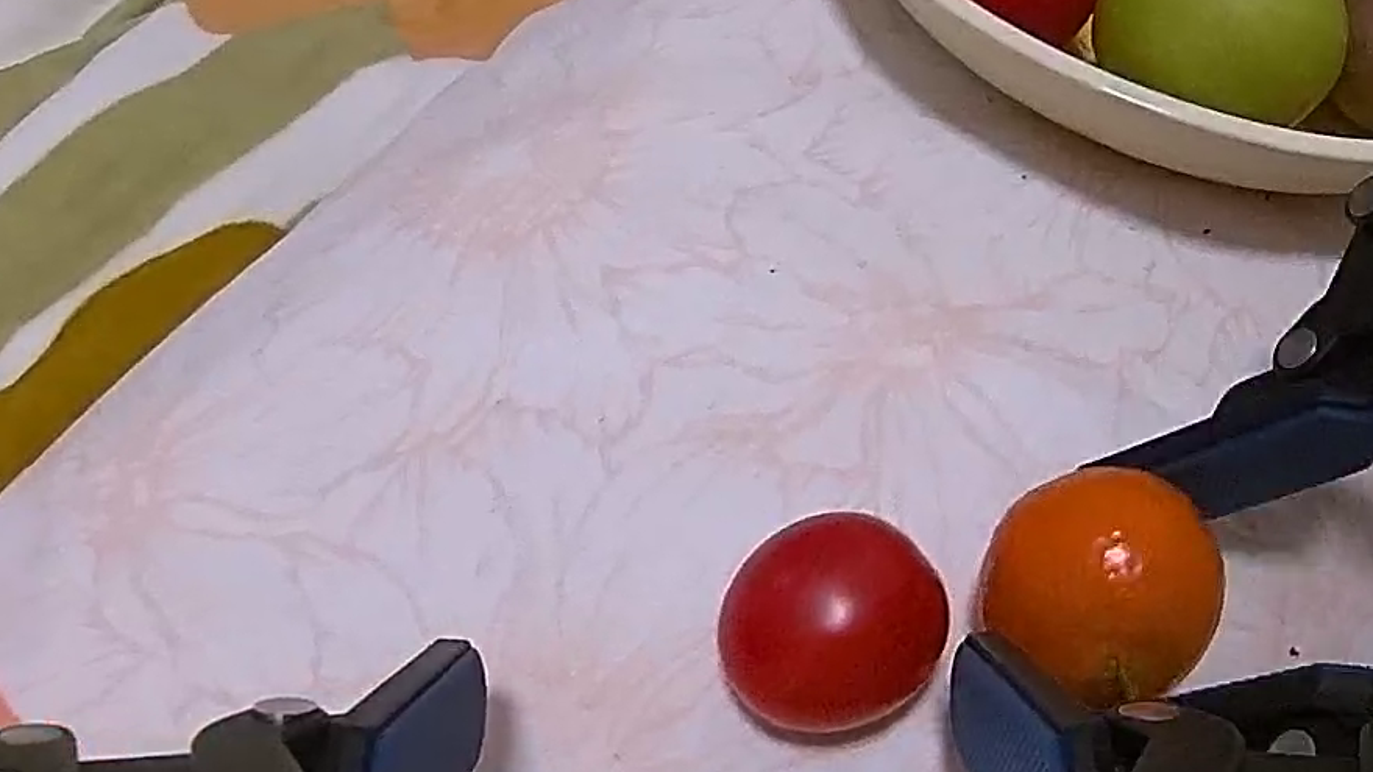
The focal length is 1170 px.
For the small orange fruit @ (x=1102, y=579) to be centred across the width of the image, it must move to the left.
Horizontal move in the image needed to bring the red tomato @ (x=833, y=627) to the small orange fruit @ (x=1102, y=579): right.
